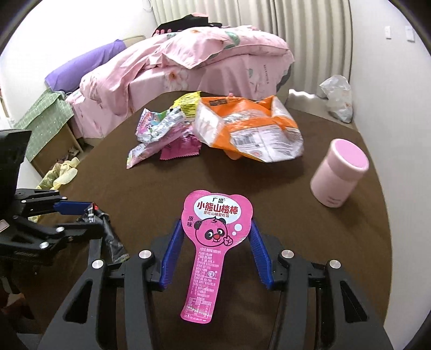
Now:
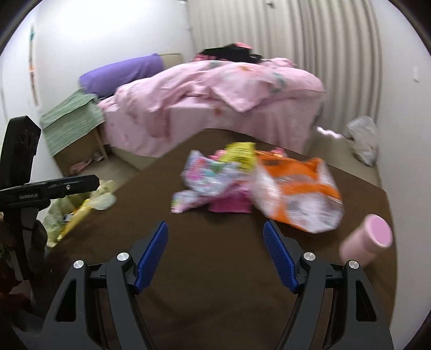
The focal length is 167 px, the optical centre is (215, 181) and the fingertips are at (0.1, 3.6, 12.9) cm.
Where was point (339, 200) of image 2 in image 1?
[296, 129]
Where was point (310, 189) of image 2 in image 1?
[264, 123]
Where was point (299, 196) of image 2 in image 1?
[251, 131]
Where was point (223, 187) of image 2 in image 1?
[166, 131]
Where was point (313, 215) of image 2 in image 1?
[268, 146]
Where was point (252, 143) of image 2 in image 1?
[200, 92]
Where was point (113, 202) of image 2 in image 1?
[75, 174]
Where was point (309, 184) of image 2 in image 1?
[262, 118]
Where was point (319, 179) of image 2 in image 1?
[273, 113]
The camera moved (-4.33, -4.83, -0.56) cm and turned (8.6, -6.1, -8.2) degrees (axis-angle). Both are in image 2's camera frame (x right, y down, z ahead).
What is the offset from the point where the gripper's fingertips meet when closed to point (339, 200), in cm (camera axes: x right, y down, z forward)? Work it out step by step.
Same point in image 1: (296, 129)
Lens distortion: too large to triangulate
Estimated depth: about 18.8 cm
Right of the camera: about 17.6 cm
Down from the camera: about 2.8 cm
From the fingertips = (right, down, depth) - fingertips = (17.6, 2.8, 18.8) - (0.1, 3.6, 12.9) = (17.5, -0.8, 5.9) cm
Between the fingers? no
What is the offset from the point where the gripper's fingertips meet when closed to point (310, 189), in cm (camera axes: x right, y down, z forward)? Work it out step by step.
Same point in image 1: (264, 123)
Lens distortion: too large to triangulate
Estimated depth: about 21.6 cm
Right of the camera: about 14.0 cm
Down from the camera: about 1.3 cm
From the fingertips = (right, down, depth) - fingertips = (14.0, 1.3, 21.6) - (0.1, 3.6, 12.9) = (13.9, -2.3, 8.7) cm
Between the fingers? no
